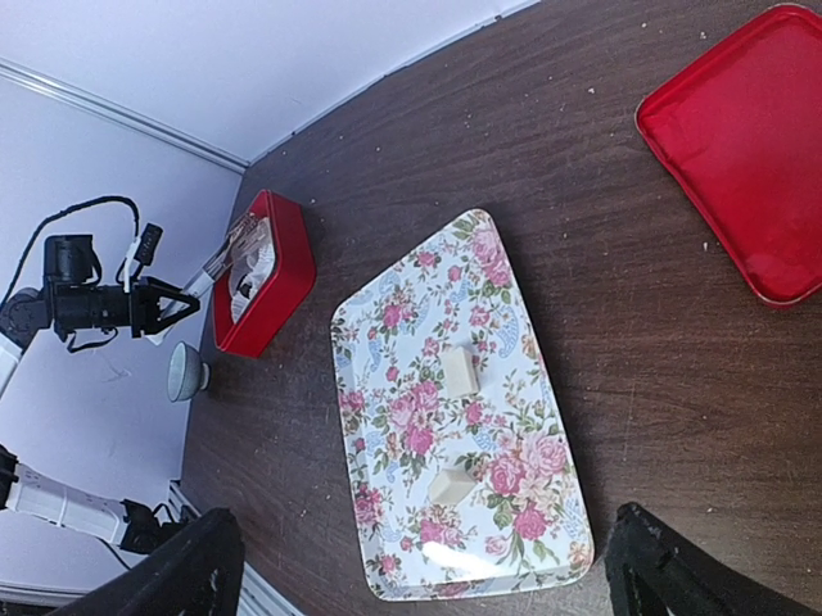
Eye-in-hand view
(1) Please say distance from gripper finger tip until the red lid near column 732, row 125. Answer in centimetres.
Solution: 31 cm
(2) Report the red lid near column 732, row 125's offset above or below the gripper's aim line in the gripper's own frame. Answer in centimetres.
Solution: 11 cm up
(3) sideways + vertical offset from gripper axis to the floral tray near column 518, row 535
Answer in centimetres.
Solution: 7 cm right, 17 cm down
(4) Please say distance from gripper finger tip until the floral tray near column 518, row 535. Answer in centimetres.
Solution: 22 cm
